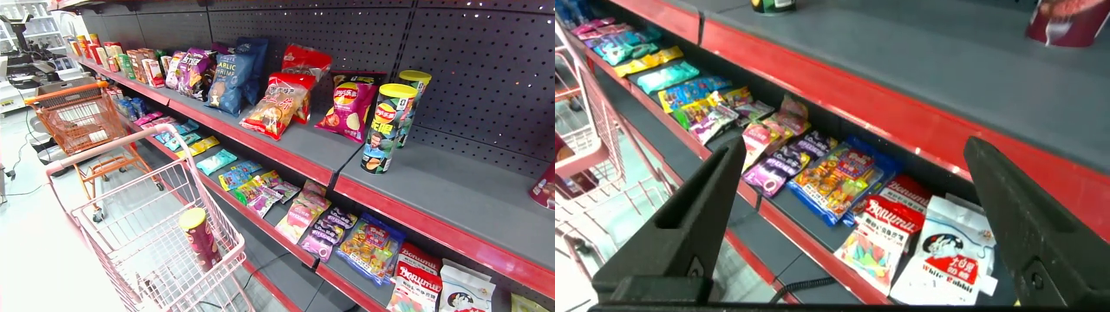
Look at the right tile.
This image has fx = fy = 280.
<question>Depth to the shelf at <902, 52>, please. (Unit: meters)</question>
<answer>It's 0.291 meters away.</answer>
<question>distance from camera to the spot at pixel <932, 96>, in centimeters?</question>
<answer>I'd estimate 22.5 centimeters.</answer>
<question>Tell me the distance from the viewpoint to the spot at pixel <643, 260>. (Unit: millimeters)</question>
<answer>69 millimeters or so.</answer>
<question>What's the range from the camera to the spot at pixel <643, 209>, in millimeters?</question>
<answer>1263 millimeters or so.</answer>
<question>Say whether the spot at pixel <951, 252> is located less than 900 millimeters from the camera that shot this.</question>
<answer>yes</answer>
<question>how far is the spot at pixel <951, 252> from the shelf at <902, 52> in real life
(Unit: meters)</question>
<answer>Somewhere around 0.386 meters.</answer>
